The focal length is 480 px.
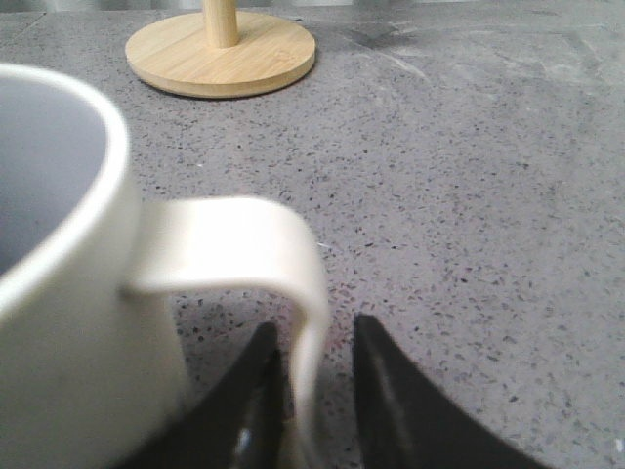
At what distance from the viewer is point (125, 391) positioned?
6.6cm

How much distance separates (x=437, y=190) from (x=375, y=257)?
5.5 cm

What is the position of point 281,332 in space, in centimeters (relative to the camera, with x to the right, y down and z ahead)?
(-0.6, 2.4, 10.5)

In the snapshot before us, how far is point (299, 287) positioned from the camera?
0.06 m

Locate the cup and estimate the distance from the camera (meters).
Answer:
(59, 294), 0.048 meters

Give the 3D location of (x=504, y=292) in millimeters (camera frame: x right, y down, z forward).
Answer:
(69, 24, 171)

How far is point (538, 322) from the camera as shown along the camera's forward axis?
160 millimetres

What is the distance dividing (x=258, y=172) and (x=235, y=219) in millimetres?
168

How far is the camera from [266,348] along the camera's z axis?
0.10 metres

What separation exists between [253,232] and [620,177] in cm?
22.4

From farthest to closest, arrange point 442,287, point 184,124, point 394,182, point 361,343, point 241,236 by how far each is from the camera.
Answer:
1. point 184,124
2. point 394,182
3. point 442,287
4. point 361,343
5. point 241,236

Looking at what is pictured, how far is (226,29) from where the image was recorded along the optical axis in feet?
1.04

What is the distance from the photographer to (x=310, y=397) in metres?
0.09

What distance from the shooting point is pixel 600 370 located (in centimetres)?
14.6

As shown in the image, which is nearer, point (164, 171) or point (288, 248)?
point (288, 248)

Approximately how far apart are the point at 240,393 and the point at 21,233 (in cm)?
6.0

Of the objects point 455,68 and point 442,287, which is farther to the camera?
point 455,68

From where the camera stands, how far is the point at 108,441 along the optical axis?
67 millimetres
